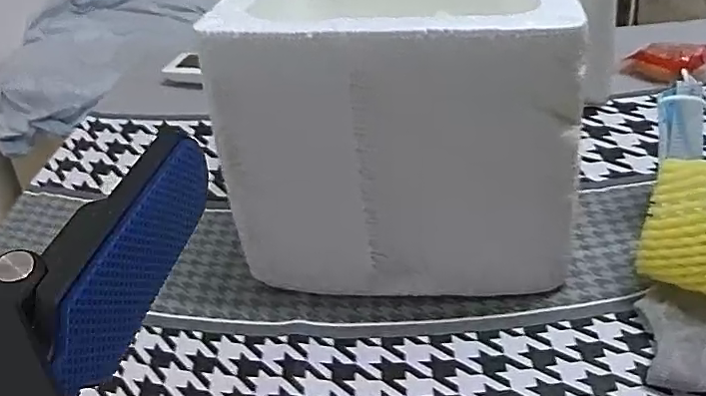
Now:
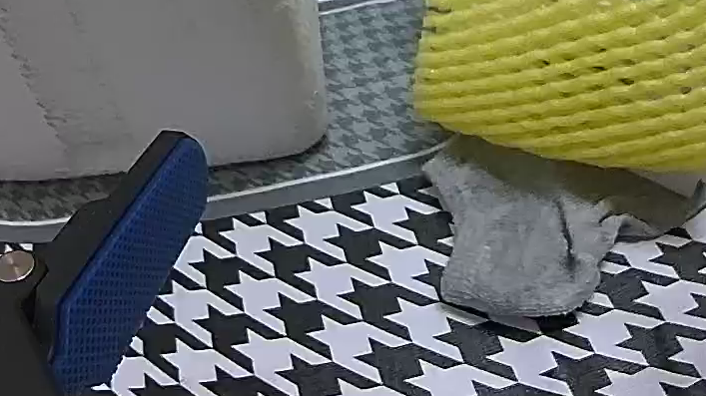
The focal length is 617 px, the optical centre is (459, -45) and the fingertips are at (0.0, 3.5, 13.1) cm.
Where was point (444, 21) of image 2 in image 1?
[660, 211]
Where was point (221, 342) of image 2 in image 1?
out of view
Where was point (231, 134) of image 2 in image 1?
[500, 276]
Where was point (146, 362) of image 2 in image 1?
out of view
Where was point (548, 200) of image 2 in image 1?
out of view
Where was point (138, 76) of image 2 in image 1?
[446, 230]
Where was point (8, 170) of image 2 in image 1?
[311, 285]
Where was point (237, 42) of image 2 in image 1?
[531, 217]
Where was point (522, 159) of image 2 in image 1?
[702, 299]
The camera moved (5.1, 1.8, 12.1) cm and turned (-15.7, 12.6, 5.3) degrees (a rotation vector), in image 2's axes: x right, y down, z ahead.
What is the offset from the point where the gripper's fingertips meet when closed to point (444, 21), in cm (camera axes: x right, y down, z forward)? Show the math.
Match in image 1: (660, 211)
Lens distortion: too large to triangulate
Depth ≈ 21.0 cm
Right of the camera = (x − centre x) × depth / focal length = (444 − 459) × 21.0 / 617 = -0.5 cm
Down from the camera = (y − centre y) × depth / focal length = (21 − (-45)) × 21.0 / 617 = 2.2 cm
Offset = (right, down, depth) − fingertips = (-0.5, 2.2, 21.0) − (0.0, 3.5, 13.1) = (-0.5, -1.3, 7.9) cm
Would the fingertips close on that exact spot? no
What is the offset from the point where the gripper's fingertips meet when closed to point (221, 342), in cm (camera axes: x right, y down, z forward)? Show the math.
Match in image 1: out of view, so can't triangulate
Depth ≈ 15.3 cm
Right of the camera ≈ -7.4 cm
Down from the camera ≈ 12.0 cm
Offset = (right, down, depth) − fingertips = (-7.4, 12.0, 15.3) − (0.0, 3.5, 13.1) = (-7.4, 8.5, 2.2) cm
Would the fingertips close on that exact spot? no
